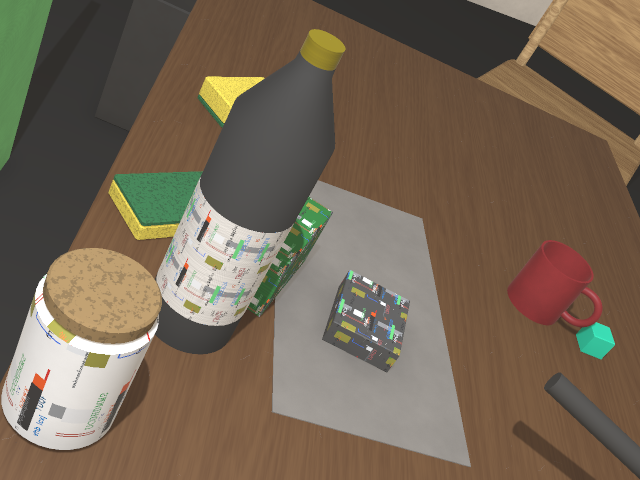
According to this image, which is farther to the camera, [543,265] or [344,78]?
[344,78]

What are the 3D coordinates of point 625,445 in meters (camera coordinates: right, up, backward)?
(0.279, -0.187, -0.761)

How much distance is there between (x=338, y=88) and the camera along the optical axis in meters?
1.31

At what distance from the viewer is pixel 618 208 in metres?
1.44

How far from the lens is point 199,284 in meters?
0.71

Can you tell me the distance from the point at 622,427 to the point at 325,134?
56.1 cm

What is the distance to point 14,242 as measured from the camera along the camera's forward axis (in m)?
1.62

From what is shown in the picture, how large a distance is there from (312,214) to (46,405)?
363mm

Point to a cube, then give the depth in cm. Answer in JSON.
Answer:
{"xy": [595, 340], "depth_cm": 103.5}

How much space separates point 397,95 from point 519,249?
361 mm

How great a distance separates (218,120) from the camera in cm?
107.2

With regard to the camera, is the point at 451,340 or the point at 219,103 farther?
the point at 219,103

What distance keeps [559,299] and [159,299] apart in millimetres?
598

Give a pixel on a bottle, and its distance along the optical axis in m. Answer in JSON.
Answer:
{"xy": [248, 198], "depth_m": 0.655}

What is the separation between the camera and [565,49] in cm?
220.0

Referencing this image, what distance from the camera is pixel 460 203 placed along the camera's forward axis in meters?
1.20

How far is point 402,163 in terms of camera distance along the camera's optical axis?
3.982ft

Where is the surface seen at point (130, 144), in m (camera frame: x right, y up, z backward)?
(-0.218, 0.110, -0.959)

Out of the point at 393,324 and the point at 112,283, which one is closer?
the point at 112,283
